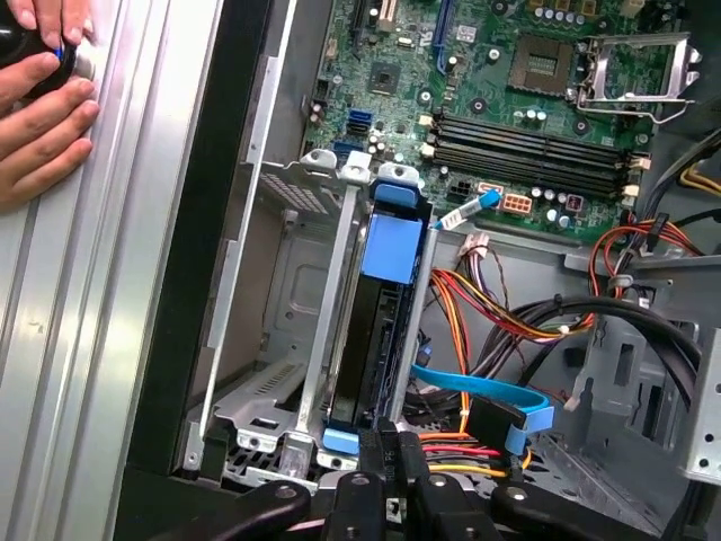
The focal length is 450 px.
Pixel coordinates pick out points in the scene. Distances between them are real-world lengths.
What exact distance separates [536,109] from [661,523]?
0.876ft

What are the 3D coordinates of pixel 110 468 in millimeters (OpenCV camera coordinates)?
(-203, 156, 359)

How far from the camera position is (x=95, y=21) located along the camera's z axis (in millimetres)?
359

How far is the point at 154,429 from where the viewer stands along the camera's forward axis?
0.175m

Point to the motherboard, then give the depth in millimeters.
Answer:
[506,102], 324 millimeters

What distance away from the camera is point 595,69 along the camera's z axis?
314 millimetres

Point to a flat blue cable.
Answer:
[460, 381]

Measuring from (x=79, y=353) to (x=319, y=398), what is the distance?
0.268 m

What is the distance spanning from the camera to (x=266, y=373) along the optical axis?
0.285 metres

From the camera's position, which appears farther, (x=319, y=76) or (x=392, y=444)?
(x=319, y=76)

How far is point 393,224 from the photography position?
7.36 inches

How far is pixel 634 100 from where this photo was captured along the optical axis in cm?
30.2

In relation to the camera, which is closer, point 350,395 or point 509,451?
point 509,451

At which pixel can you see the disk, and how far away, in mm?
(382, 326), 191 mm

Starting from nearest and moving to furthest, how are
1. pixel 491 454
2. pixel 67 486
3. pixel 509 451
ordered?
pixel 509 451 < pixel 491 454 < pixel 67 486

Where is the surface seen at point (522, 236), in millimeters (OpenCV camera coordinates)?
(120, -30, 330)

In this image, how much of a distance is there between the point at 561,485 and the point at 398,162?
23.3 cm

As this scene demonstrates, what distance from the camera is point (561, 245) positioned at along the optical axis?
329 millimetres

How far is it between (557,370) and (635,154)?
164 mm

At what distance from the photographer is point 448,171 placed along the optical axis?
0.324m
